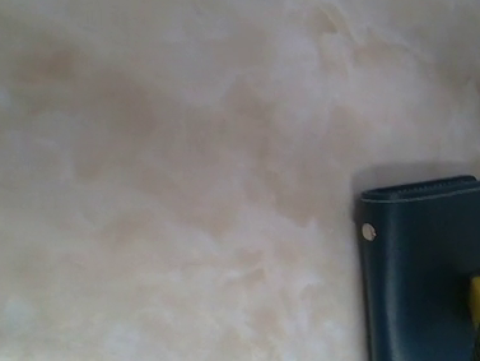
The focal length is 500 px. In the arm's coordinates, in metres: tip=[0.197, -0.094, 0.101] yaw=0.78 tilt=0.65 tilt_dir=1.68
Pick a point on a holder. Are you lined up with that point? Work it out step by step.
Holder: pixel (424, 309)
Spot straight below the gripper: (118, 259)
Offset right in the picture ~ 0.121 m
Offset up in the picture ~ -0.026 m
Picture right, in the arm's axes = (cos(yaw), sin(yaw)) = (cos(0.78), sin(0.78)) = (0.711, 0.703)
Picture up, in the arm's axes = (-sin(yaw), cos(yaw)) = (-0.703, 0.711)
Move = offset right * picture right + offset up * picture up = 0.121 * (0.711, 0.703) + (-0.026) * (-0.703, 0.711) = (0.104, 0.067) m
New position = tip + move = (0.197, -0.094) + (0.104, 0.067) = (0.301, -0.027) m
Distance to move = sqrt(0.104**2 + 0.067**2) = 0.124 m
Lined up (within 0.02 m)? 0.124 >= 0.02, so no
